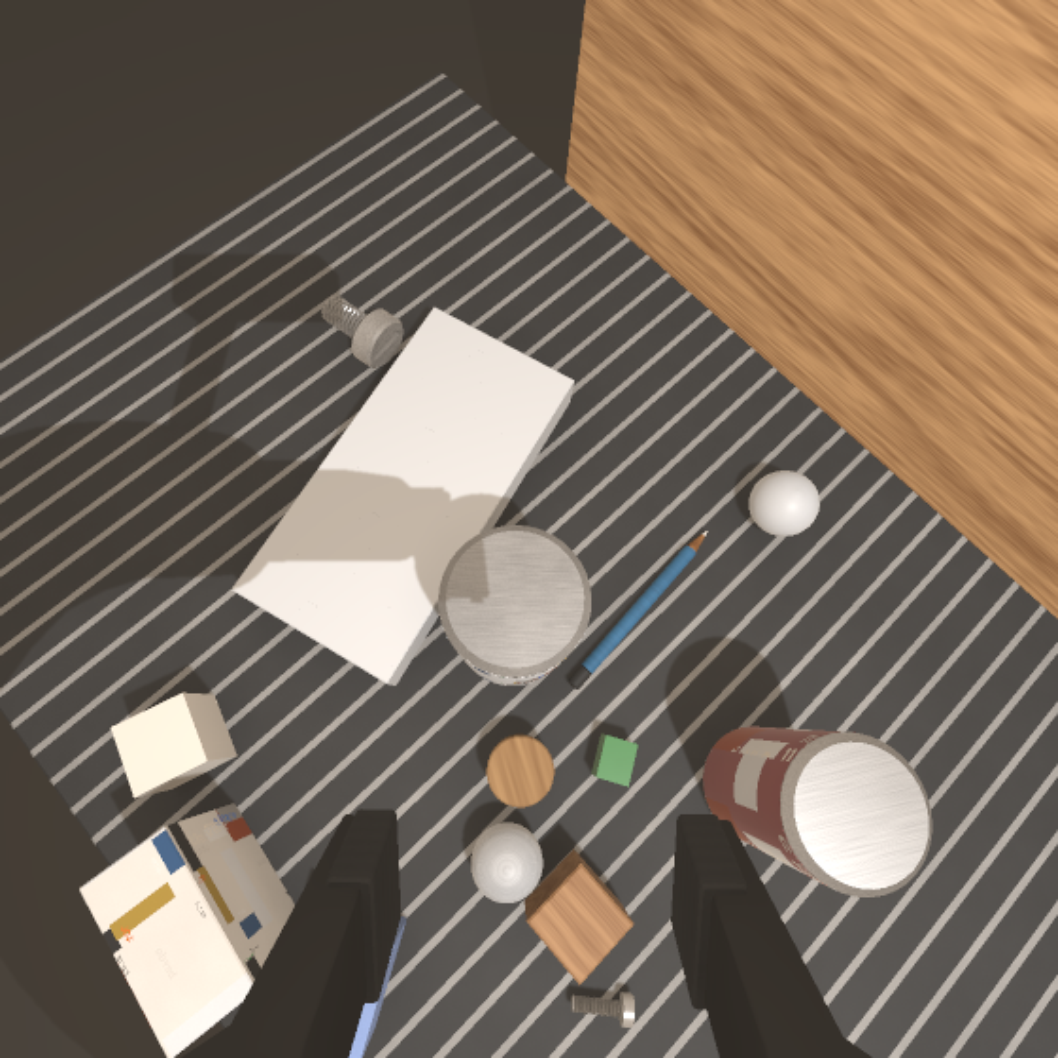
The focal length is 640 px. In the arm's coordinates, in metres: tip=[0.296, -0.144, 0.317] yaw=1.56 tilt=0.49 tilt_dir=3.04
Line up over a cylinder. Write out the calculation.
Cylinder: at (520, 771)
Where the gripper would land: (515, 762)
Error right in the image ≈ 0.002 m
Error up in the image ≈ -0.005 m
Image right, in the arm's axes = (cos(yaw), sin(yaw)) = (cos(1.56), sin(1.56)) = (0.011, 1.000)
Image up, in the arm's axes = (-sin(yaw), cos(yaw)) = (-1.000, 0.011)
Move = error right * image right + error up * image up = 0.002 * (0.011, 1.000) + (-0.005) * (-1.000, 0.011) = (0.005, 0.002) m
New position = tip + move = (0.296, -0.144) + (0.005, 0.002) = (0.301, -0.142) m
Distance to move = sqrt(0.005^2 + 0.002^2) = 0.005 m
Lined up before the move (within 0.02 m)? 0.005 < 0.02, so yes
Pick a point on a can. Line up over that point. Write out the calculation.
Can: at (514, 603)
Where the gripper would land: (515, 762)
Error right in the image ≈ -0.003 m
Error up in the image ≈ 0.077 m
Image right, in the arm's axes = (cos(yaw), sin(yaw)) = (cos(1.56), sin(1.56)) = (0.011, 1.000)
Image up, in the arm's axes = (-sin(yaw), cos(yaw)) = (-1.000, 0.011)
Move = error right * image right + error up * image up = -0.003 * (0.011, 1.000) + 0.077 * (-1.000, 0.011) = (-0.077, -0.002) m
New position = tip + move = (0.296, -0.144) + (-0.077, -0.002) = (0.219, -0.146) m
Distance to move = sqrt((-0.077)^2 + (-0.002)^2) = 0.077 m
Lined up before the move (within 0.02 m)? 0.077 >= 0.02, so no
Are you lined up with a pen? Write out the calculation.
Pen: at (635, 614)
Where the gripper would land: (515, 762)
Error right in the image ≈ 0.075 m
Error up in the image ≈ 0.088 m
Image right, in the arm's axes = (cos(yaw), sin(yaw)) = (cos(1.56), sin(1.56)) = (0.011, 1.000)
Image up, in the arm's axes = (-sin(yaw), cos(yaw)) = (-1.000, 0.011)
Move = error right * image right + error up * image up = 0.075 * (0.011, 1.000) + 0.088 * (-1.000, 0.011) = (-0.087, 0.076) m
New position = tip + move = (0.296, -0.144) + (-0.087, 0.076) = (0.209, -0.068) m
Distance to move = sqrt((-0.087)^2 + 0.076^2) = 0.116 m
Lined up (within 0.02 m)? 0.116 >= 0.02, so no
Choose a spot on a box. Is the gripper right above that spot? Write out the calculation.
Box: at (191, 921)
Where the gripper would land: (515, 762)
Error right in the image ≈ -0.145 m
Error up in the image ≈ -0.065 m
Image right, in the arm's axes = (cos(yaw), sin(yaw)) = (cos(1.56), sin(1.56)) = (0.011, 1.000)
Image up, in the arm's axes = (-sin(yaw), cos(yaw)) = (-1.000, 0.011)
Move = error right * image right + error up * image up = -0.145 * (0.011, 1.000) + (-0.065) * (-1.000, 0.011) = (0.063, -0.146) m
New position = tip + move = (0.296, -0.144) + (0.063, -0.146) = (0.359, -0.290) m
Distance to move = sqrt(0.063^2 + (-0.146)^2) = 0.159 m
Lined up (within 0.02 m)? 0.159 >= 0.02, so no
